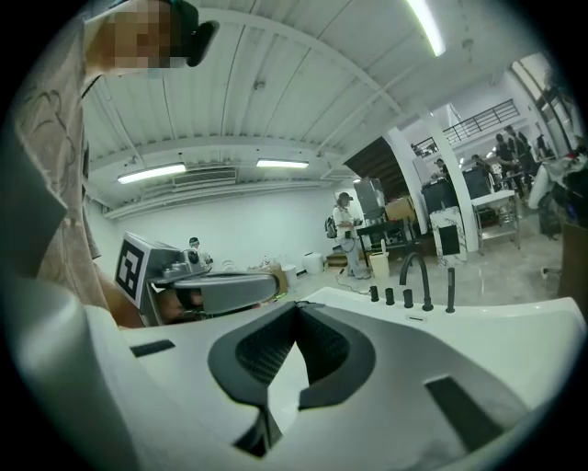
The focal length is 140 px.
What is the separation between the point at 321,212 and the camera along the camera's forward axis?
181.75 inches

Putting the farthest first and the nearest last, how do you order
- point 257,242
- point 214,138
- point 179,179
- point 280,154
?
point 257,242 → point 280,154 → point 179,179 → point 214,138

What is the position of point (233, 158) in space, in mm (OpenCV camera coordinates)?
(-1200, -1480, 2446)

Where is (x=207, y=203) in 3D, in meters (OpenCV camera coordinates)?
(-2.147, -0.723, 3.068)

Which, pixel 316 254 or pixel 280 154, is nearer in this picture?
pixel 280 154

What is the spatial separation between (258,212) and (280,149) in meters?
1.77

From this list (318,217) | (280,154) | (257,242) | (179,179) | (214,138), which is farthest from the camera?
(318,217)

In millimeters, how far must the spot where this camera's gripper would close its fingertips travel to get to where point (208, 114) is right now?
2311

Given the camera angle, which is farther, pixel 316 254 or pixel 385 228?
pixel 316 254

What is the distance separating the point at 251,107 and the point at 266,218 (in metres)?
2.63

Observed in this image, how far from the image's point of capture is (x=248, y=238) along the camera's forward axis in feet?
11.23

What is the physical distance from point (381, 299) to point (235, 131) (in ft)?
8.73

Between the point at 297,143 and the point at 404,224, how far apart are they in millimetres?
2554

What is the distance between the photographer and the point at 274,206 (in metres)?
3.88

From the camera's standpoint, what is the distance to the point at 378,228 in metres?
2.37

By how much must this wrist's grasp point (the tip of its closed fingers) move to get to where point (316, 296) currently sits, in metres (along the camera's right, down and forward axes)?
(0.187, 0.460, 0.950)

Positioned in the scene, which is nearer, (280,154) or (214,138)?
(214,138)

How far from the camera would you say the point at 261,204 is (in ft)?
12.22

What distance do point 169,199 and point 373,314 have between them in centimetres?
369.1

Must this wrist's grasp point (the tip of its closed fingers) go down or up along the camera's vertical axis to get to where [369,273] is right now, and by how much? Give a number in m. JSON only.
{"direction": "down", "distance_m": 0.737}

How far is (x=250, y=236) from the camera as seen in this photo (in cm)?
344.7

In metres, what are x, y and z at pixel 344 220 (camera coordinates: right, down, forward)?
(0.846, -0.216, 2.273)

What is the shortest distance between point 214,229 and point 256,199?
4.496 ft

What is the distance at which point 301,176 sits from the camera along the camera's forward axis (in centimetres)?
417.6

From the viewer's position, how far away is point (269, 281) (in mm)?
145

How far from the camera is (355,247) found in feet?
7.73

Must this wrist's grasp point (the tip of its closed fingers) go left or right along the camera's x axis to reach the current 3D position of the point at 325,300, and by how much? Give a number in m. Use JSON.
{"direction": "right", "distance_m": 0.261}
